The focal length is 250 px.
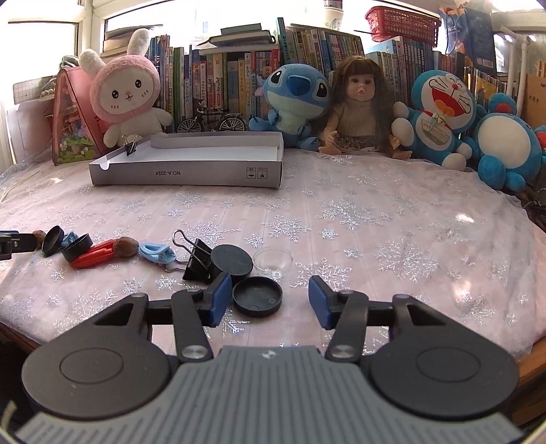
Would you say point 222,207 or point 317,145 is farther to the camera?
point 317,145

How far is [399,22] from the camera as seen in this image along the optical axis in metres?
0.468

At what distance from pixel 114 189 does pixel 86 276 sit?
0.640 feet

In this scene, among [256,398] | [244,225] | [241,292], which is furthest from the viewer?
[244,225]

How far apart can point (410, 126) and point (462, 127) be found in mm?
156

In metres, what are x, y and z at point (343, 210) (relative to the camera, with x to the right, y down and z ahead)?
(0.084, -0.007, 0.283)

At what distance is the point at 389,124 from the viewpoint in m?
0.491

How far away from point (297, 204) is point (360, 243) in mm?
93

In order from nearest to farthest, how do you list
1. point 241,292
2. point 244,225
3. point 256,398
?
1. point 256,398
2. point 241,292
3. point 244,225

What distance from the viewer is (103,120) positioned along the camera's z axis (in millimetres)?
456

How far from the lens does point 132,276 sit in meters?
0.176

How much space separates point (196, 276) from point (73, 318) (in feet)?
0.334

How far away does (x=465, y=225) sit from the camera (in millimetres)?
253

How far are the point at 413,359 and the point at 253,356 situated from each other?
1.57 inches

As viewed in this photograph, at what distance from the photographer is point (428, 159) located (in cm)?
48.7

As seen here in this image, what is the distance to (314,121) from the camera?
1.711 ft

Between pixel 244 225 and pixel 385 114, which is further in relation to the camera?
pixel 385 114

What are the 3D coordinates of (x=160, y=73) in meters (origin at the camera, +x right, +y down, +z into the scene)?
(-0.282, -0.369, 0.537)

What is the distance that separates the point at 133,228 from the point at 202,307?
0.190 meters

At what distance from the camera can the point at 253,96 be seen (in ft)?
1.987

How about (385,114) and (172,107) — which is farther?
(172,107)

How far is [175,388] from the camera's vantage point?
0.042 metres

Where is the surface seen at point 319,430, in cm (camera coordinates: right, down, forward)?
(0.9, 3.8, 3.3)
